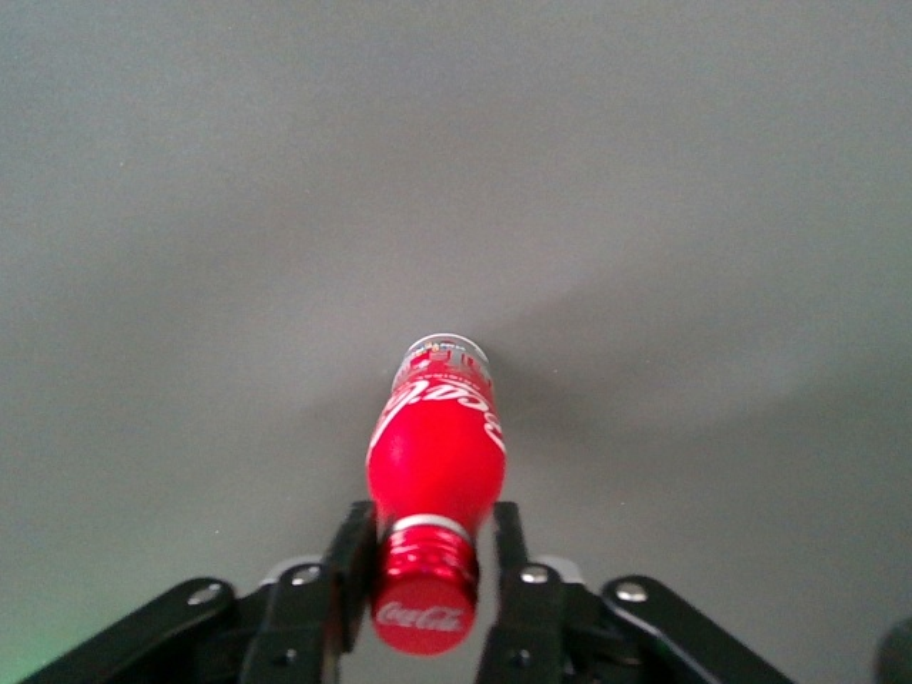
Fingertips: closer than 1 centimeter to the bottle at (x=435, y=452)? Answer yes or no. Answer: No
